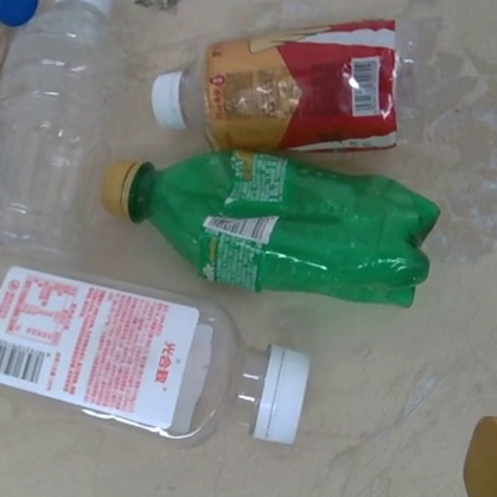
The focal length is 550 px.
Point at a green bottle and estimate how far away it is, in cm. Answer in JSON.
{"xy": [259, 220], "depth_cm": 24.4}
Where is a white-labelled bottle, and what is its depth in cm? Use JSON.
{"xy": [145, 359], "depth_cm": 23.1}
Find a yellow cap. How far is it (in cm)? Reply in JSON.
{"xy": [120, 171], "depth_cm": 27.9}
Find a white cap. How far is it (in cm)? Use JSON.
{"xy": [279, 415], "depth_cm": 22.3}
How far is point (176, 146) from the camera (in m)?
0.312
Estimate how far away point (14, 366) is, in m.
0.239
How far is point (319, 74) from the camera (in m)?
0.243
